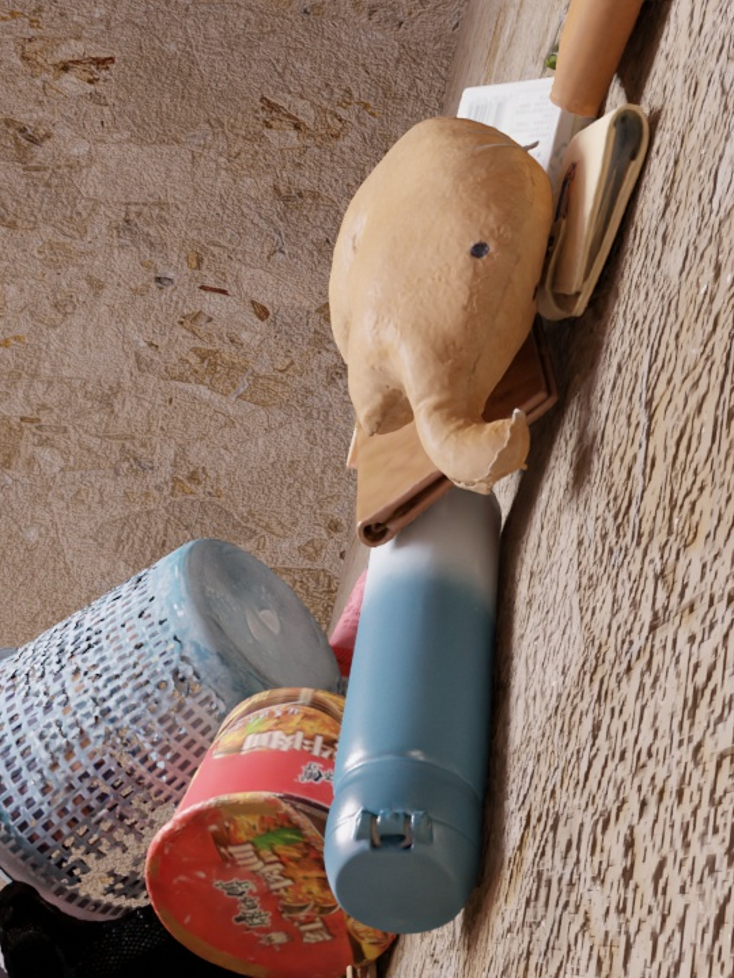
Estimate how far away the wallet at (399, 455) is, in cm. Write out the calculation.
Edge pixels: (356, 511), (547, 354)
Physical span ≈ 11.6 cm
Apparent span = √((547 - 356)² + (511 - 354)²) = 247 px
Focal length ≈ 1250 px
Distance = focal length · physical span / apparent span = 1250 · 11.6 / 247 = 58.7 cm
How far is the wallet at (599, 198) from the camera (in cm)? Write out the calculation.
Edge pixels: (625, 104), (547, 320)
Physical span ≈ 9.9 cm
Apparent span = √((625 - 547)² + (320 - 104)²) = 230 px
Distance = focal length · physical span / apparent span = 1250 · 9.9 / 230 = 53.8 cm
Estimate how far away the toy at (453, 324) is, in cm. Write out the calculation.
Edge pixels: (477, 122), (441, 475)
Physical span ≈ 15.4 cm
Apparent span = √((477 - 441)² + (475 - 122)²) = 355 px
Distance = focal length · physical span / apparent span = 1250 · 15.4 / 355 = 54.2 cm
